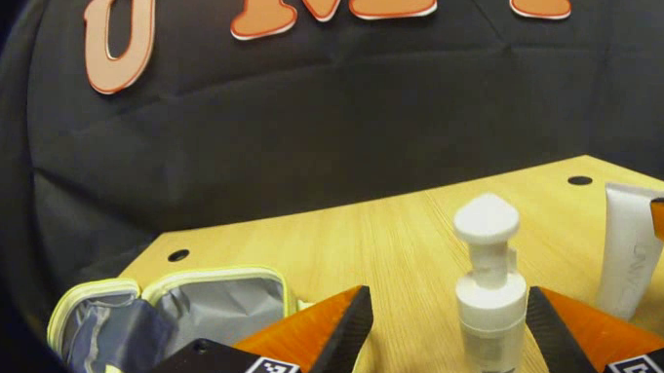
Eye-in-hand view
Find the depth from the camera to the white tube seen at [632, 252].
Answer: 5.8 inches
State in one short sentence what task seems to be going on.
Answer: The gripper seems to be about to grasp a white bottle, perhaps to put it in the open pouch.
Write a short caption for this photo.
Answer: Gripper at a white pump bottle on a wooden table
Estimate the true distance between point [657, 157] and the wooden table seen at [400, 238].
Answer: 35.7 inches
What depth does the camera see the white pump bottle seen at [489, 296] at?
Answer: 6.2 inches
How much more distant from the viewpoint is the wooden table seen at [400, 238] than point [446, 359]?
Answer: 10.0 inches
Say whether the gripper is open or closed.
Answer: Open
